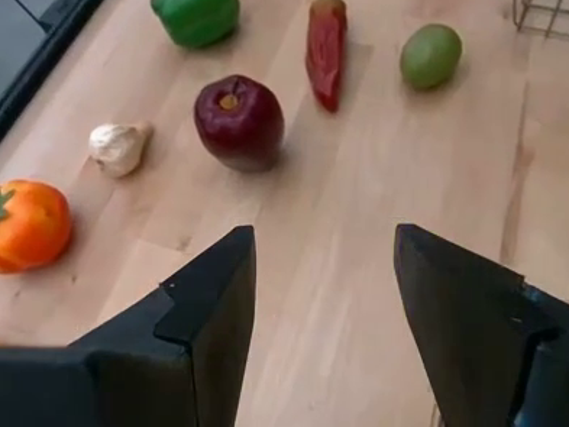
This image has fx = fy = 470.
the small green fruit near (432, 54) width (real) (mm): 50
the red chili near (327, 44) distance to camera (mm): 436
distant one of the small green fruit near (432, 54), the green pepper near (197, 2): green pepper
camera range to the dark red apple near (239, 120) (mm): 355
